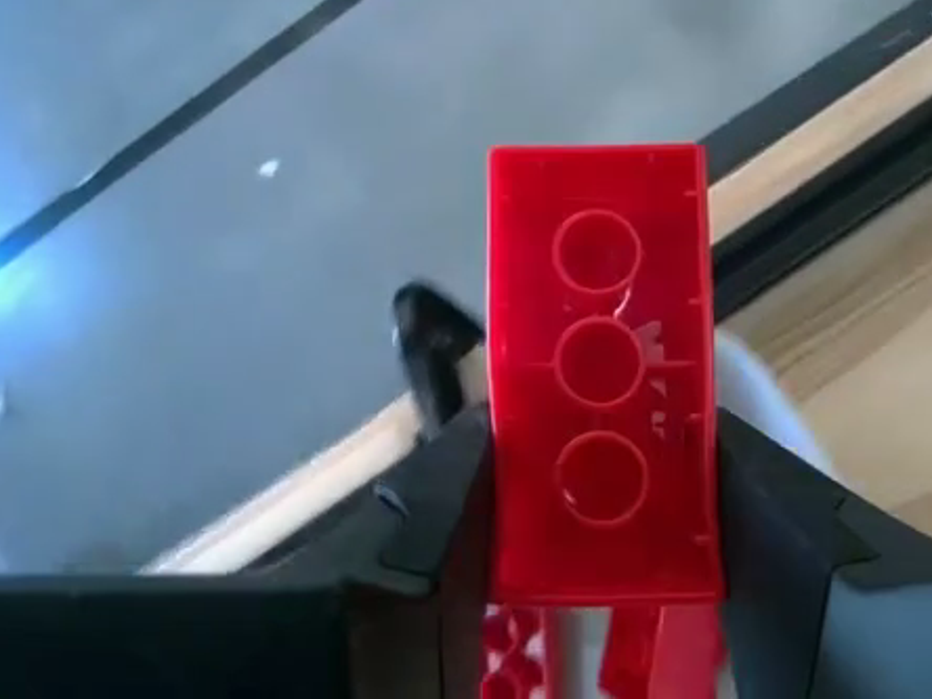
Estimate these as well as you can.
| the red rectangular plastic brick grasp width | 1.2 inches. |
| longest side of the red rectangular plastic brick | 2.5 inches. |
